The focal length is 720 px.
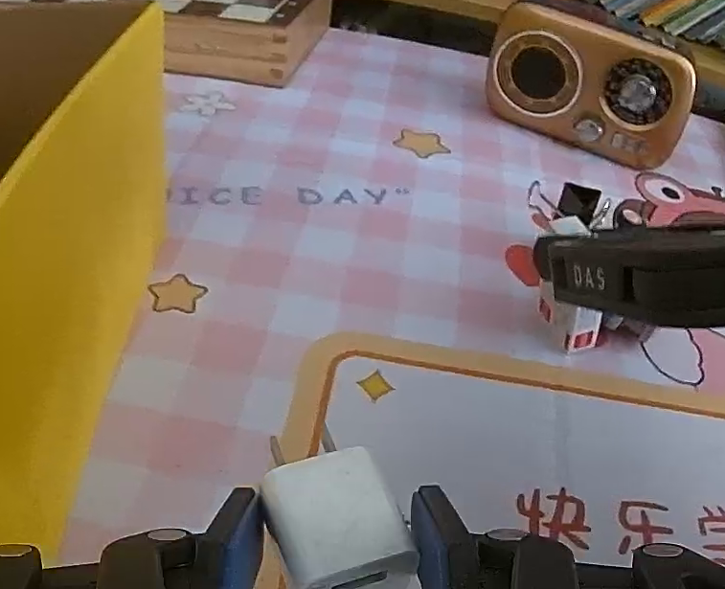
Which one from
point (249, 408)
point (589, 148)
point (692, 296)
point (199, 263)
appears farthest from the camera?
point (589, 148)

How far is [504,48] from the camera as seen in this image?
0.437 metres

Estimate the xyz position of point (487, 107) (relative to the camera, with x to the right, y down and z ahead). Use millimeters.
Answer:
(88, -131, 485)

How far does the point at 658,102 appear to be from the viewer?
41.6 centimetres

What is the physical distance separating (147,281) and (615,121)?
30.8 cm

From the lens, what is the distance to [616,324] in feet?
1.038

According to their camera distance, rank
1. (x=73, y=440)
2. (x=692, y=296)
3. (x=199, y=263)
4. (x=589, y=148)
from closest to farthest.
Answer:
1. (x=692, y=296)
2. (x=73, y=440)
3. (x=199, y=263)
4. (x=589, y=148)

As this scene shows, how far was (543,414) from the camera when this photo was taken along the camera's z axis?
277 millimetres

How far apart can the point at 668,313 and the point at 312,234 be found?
207 millimetres

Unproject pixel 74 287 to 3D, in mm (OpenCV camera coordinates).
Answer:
(-88, -3, 207)

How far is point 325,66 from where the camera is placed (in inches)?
19.79

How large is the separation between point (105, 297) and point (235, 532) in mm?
154

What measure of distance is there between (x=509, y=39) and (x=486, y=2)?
0.164 metres

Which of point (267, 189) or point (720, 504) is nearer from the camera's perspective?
point (720, 504)

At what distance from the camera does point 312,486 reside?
13.5cm

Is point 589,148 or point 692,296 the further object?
point 589,148

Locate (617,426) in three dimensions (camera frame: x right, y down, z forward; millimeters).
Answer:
(105, 53, 277)

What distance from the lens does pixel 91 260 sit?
0.724 ft

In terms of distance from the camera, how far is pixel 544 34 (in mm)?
421

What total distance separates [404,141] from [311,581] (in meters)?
0.344

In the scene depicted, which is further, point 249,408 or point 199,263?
point 199,263

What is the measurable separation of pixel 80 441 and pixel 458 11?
483mm

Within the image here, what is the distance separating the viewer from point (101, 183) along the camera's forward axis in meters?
0.222
